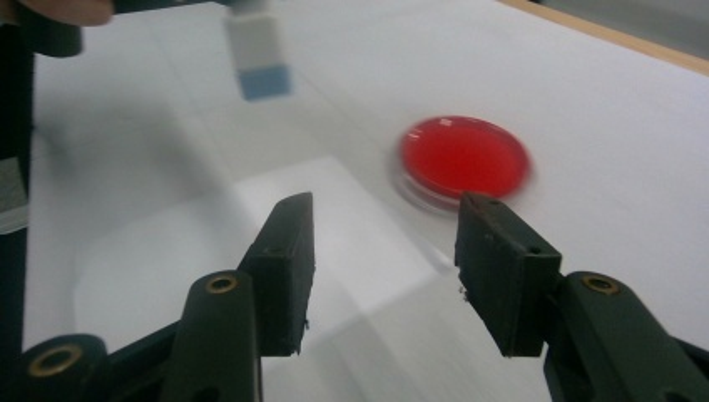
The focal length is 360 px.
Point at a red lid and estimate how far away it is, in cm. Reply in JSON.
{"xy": [464, 154], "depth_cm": 21.4}
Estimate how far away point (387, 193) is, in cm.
21.0
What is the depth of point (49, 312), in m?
0.157
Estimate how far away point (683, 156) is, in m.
0.234
